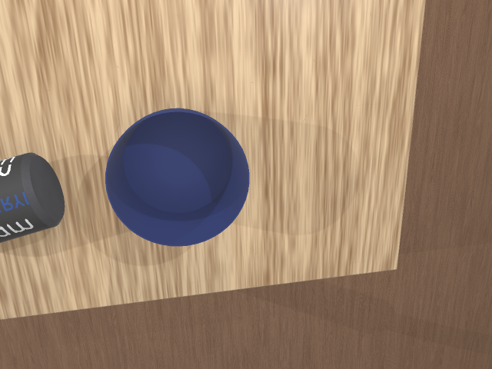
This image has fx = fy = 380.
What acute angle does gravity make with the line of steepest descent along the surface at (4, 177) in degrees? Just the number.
47
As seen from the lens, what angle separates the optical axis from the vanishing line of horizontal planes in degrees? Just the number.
70
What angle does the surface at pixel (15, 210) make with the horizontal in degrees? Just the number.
4
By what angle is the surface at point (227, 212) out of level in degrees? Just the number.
86
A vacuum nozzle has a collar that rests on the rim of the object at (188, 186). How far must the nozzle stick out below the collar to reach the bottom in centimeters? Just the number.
6.1
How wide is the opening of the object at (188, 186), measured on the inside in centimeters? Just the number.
11.3
